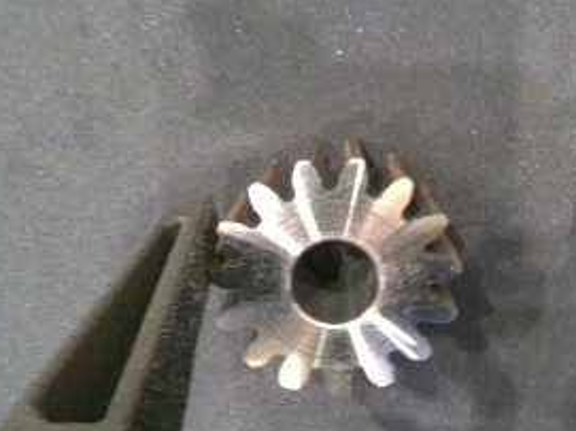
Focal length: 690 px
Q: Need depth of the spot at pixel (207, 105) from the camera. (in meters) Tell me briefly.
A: About 0.135 m from the camera.
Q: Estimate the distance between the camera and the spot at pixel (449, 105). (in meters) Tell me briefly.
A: The spot at pixel (449, 105) sits about 0.132 m away.
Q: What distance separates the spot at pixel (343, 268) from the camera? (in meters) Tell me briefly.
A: The spot at pixel (343, 268) sits about 0.117 m away.
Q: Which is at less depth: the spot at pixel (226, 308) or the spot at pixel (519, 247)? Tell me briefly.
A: Closer: the spot at pixel (226, 308)
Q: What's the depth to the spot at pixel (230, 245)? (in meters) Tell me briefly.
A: It's roughly 0.113 m from the lens.
